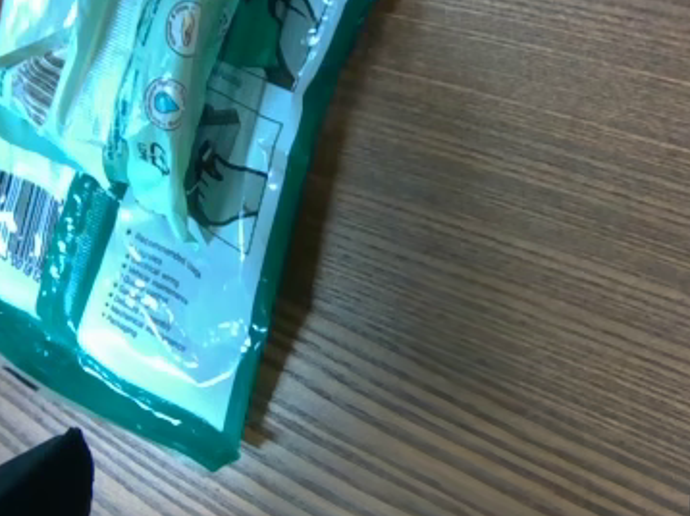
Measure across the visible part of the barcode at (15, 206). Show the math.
Physical size ≈ 2.9 cm
Edges: (0, 257), (24, 179)
Size in the image = √((24 - 0)² + (257 - 179)²) = 82 px
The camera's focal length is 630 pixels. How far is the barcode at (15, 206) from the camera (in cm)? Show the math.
Depth = focal length · physical size / size in the image = 630 · 2.9 / 82 = 22.3 cm
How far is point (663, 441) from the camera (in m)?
0.156
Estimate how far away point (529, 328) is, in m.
0.166
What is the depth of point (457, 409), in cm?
17.5
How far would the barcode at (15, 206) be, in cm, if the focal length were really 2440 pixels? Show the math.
Depth = focal length · physical size / size in the image = 2440 · 2.9 / 82 = 86.3 cm
